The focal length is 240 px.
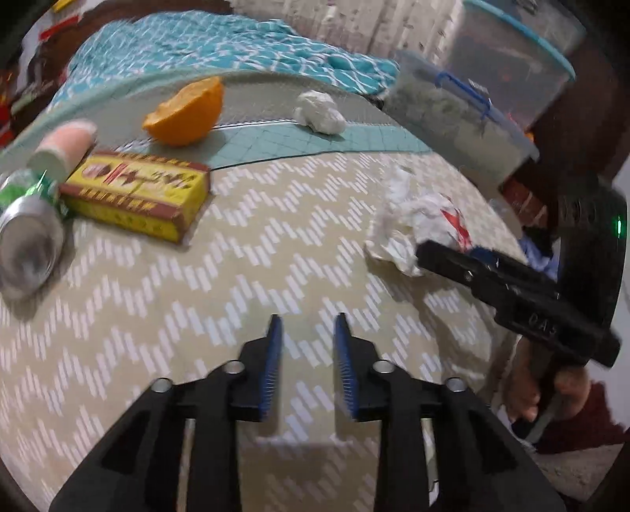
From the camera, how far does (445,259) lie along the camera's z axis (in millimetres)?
125

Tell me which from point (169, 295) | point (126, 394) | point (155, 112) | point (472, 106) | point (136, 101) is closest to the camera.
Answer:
point (126, 394)

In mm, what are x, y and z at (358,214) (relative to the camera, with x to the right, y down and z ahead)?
(42, -44, 203)

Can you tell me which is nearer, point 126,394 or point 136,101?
point 126,394

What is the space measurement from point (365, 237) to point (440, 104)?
0.55 m

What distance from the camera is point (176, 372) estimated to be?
98 millimetres

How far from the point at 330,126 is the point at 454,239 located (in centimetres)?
21.0

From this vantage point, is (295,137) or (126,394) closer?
(126,394)

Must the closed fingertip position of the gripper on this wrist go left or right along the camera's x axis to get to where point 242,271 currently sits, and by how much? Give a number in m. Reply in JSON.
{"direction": "left", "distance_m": 0.039}

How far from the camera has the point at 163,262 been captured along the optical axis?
12.7 centimetres

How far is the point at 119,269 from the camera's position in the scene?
0.11m

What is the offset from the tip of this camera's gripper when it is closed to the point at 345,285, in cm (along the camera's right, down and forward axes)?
(2.4, -2.1, 2.7)

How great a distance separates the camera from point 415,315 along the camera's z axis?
0.16 meters

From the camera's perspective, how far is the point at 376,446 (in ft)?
0.34

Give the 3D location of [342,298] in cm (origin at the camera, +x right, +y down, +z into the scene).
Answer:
(2.1, 2.2, 15.1)

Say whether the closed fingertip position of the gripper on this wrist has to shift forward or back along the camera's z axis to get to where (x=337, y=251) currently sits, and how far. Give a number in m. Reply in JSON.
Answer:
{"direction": "forward", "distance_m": 0.041}

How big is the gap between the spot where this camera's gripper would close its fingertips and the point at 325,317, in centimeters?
1.5

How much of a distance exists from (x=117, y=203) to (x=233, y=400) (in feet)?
0.44

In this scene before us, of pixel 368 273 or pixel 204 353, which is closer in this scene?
pixel 204 353

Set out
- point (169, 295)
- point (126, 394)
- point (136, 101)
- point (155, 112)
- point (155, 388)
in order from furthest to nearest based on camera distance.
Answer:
point (136, 101), point (155, 112), point (169, 295), point (126, 394), point (155, 388)

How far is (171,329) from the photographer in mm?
109

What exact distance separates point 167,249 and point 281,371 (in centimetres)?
10.0

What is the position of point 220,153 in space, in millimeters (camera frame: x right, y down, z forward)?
(-85, -106, 202)

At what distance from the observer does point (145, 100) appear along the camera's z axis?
0.835 ft

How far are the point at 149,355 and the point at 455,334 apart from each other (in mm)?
210

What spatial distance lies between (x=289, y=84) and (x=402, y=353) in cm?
50.3

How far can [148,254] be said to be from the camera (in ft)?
0.41
